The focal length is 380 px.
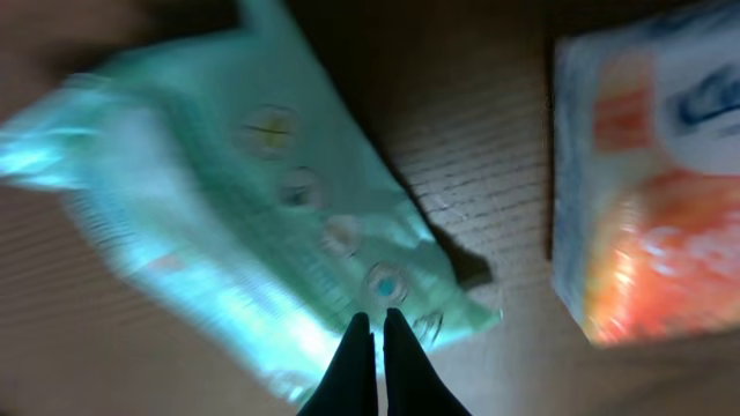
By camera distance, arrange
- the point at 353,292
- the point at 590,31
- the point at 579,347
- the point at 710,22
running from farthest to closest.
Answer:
the point at 579,347, the point at 353,292, the point at 590,31, the point at 710,22

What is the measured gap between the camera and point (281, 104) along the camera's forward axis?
0.309 ft

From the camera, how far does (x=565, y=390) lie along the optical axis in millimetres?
150

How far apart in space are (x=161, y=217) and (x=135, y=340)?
0.245 ft

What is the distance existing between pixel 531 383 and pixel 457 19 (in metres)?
0.14

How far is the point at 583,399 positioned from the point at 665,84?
0.14 metres

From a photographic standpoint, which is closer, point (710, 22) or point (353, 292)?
point (710, 22)

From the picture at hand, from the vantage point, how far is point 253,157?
0.10 m

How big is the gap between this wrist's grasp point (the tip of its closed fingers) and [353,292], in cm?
2.2

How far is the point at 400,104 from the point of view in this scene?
0.317ft

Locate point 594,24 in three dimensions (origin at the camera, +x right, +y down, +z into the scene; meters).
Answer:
(0.052, -0.042, 0.085)

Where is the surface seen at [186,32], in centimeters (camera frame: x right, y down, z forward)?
(-4.4, -4.2, 9.0)

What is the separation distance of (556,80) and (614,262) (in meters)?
0.04

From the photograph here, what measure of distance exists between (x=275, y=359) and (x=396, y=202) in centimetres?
6.7

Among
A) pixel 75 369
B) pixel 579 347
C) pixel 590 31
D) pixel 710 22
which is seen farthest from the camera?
pixel 75 369

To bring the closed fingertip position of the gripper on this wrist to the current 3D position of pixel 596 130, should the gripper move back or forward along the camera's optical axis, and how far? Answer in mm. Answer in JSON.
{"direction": "back", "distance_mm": 24}

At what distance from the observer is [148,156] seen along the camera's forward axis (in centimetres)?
9.5

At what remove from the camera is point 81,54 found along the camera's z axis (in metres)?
0.09

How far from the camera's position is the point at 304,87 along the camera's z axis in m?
0.09

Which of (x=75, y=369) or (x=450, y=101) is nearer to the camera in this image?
(x=450, y=101)

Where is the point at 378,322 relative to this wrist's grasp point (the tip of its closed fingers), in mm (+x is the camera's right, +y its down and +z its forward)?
(4, 2, 22)

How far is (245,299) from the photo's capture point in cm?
11.3

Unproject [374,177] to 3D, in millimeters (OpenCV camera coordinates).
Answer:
(2, -8, 105)

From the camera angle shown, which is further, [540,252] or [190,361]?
[190,361]

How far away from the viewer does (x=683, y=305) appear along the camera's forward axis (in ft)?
0.27

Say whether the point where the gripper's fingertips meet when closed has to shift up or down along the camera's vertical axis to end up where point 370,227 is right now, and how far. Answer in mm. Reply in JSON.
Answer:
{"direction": "up", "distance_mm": 29}

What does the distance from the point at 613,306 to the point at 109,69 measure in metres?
0.14
